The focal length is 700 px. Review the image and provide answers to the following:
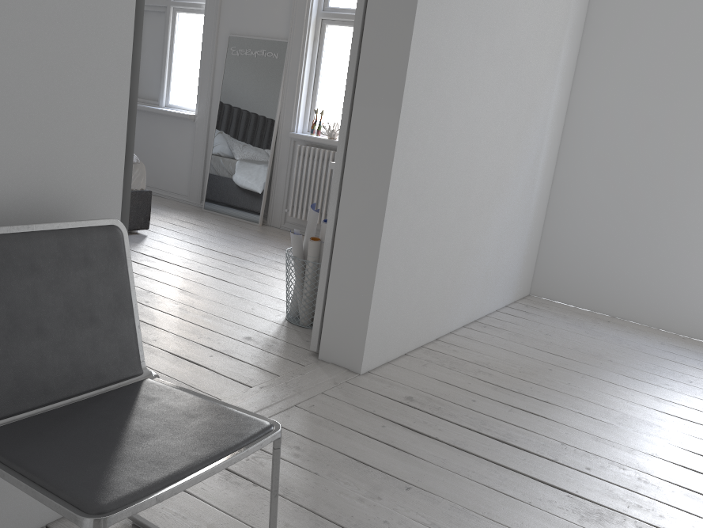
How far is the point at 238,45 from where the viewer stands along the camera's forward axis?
6.03m

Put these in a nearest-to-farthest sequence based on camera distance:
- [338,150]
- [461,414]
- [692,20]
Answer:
1. [461,414]
2. [338,150]
3. [692,20]

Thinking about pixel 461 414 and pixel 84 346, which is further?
pixel 461 414

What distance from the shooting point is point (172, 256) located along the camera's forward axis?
4.54m

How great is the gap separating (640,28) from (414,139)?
7.57 ft

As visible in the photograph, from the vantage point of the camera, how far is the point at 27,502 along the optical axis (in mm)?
1692

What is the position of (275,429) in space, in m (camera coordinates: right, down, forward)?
(-0.15, 0.34, 1.43)

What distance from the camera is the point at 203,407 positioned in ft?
4.89

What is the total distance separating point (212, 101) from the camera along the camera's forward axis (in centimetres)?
629

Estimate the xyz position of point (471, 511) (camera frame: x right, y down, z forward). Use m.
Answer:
(0.36, 0.74, 2.08)

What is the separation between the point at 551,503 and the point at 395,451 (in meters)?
0.53

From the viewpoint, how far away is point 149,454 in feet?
4.17

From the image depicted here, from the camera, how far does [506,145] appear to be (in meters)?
3.85

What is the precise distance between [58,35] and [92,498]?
94cm

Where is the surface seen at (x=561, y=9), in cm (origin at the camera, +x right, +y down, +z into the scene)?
(123, -148, 409)

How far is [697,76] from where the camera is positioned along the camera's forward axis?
422 cm

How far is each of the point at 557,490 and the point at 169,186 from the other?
17.2ft

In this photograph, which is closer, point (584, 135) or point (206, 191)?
point (584, 135)

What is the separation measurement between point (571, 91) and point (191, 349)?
10.1ft

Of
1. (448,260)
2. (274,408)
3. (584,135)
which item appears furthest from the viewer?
(584,135)

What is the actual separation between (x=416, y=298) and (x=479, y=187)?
753 millimetres

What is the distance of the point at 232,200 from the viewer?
6.15 m

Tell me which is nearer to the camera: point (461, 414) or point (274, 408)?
point (274, 408)
